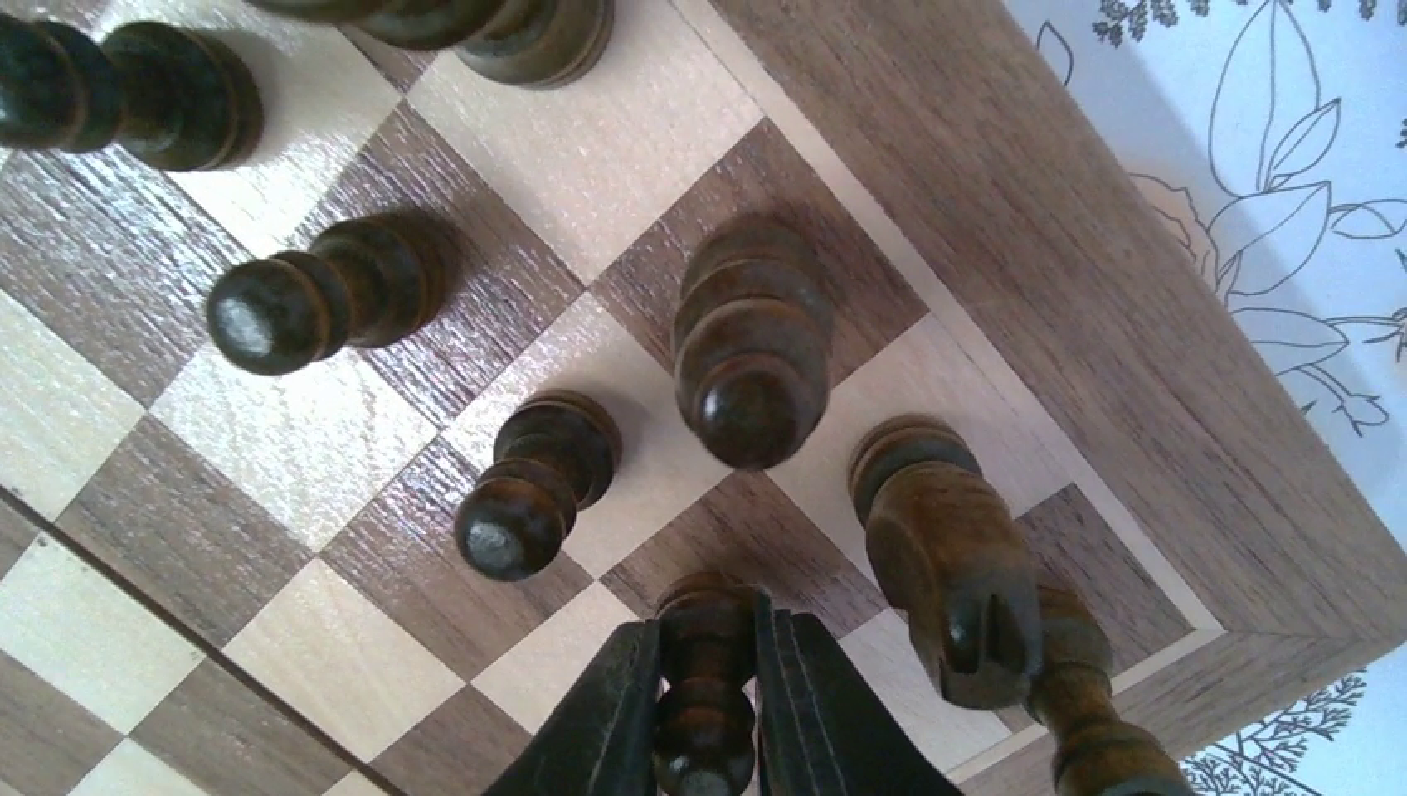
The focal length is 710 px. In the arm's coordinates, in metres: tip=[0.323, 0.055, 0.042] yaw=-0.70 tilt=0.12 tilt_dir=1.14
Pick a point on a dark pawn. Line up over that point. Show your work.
Dark pawn: pixel (153, 92)
Where the gripper would land: (720, 657)
Offset right in the image ≈ -0.056 m
Offset up in the image ≈ 0.071 m
Image right, in the arm's axes = (cos(yaw), sin(yaw)) = (cos(-0.70), sin(-0.70)) = (0.765, -0.644)
Image up, in the arm's axes = (-sin(yaw), cos(yaw)) = (0.644, 0.765)
Move = offset right · image right + offset up · image up = -0.056 · (0.765, -0.644) + 0.071 · (0.644, 0.765) = (0.003, 0.090) m
New position = tip + move = (0.323, 0.055) + (0.003, 0.090) = (0.326, 0.145) m
Distance to move = √(0.003² + 0.090²) = 0.090 m
Lined up already (within 0.02 m)? 0.090 ≥ 0.02, so no
